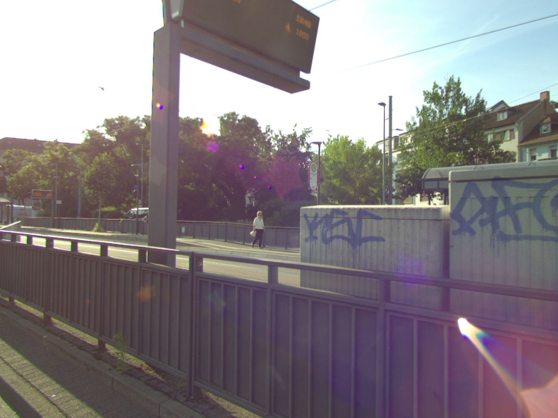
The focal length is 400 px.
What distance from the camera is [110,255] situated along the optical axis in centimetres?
1596

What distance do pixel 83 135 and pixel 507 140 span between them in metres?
50.1

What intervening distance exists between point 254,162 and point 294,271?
28.1 metres

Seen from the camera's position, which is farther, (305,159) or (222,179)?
(305,159)

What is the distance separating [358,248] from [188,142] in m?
25.2

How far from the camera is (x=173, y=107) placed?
3.15m

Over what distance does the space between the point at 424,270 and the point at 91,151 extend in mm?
42136

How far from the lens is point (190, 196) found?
4305 centimetres

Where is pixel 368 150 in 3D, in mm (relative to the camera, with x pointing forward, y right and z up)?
(32543, 7309, 4596)

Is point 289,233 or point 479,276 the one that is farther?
point 289,233

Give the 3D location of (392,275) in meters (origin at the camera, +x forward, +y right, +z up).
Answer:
(10.80, 3.08, -1.74)

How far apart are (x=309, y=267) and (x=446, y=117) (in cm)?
3659

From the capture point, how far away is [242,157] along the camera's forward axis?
38.3 meters

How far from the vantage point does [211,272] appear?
36.6 ft

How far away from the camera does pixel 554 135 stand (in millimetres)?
42516

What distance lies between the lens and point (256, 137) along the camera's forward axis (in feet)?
128

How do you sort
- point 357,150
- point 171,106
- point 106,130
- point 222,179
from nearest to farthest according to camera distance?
point 171,106 → point 357,150 → point 222,179 → point 106,130

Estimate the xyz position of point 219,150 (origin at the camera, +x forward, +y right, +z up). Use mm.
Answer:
(37262, -5465, 5284)

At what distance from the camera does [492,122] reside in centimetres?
5057

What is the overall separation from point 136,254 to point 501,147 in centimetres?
4658

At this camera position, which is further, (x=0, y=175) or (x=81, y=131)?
(x=81, y=131)

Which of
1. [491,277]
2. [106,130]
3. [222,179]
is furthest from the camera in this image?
[106,130]

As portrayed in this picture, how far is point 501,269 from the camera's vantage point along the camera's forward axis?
11.1 meters
